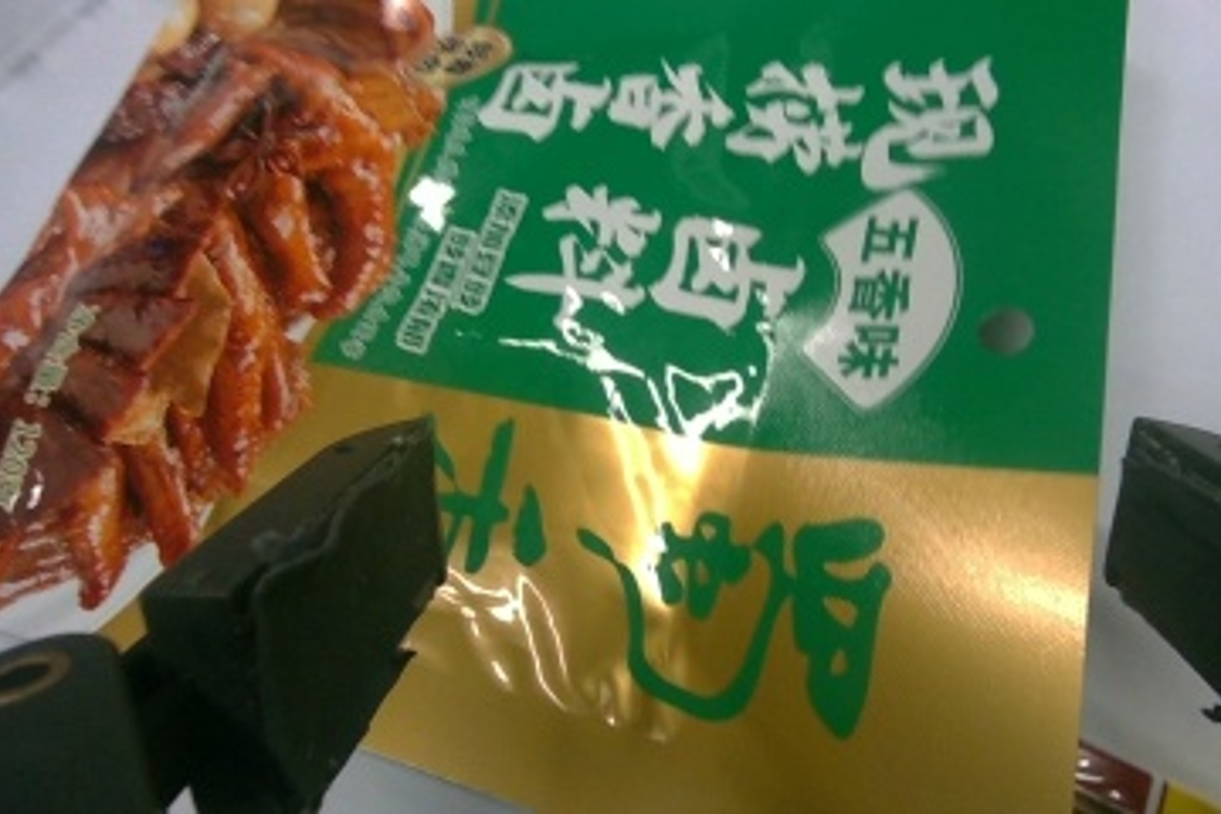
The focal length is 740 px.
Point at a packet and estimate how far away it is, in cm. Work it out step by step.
Pixel: (734, 317)
Opposite edges: (313, 405), (1100, 405)
Size in pixels = 1100 − 313 = 787 px
Real size ≈ 12.9 cm
Depth = focal length × real size / size in pixels = 740 × 12.9 / 787 = 12.1 cm
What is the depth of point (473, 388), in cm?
12.8
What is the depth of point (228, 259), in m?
0.150
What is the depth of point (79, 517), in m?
0.137
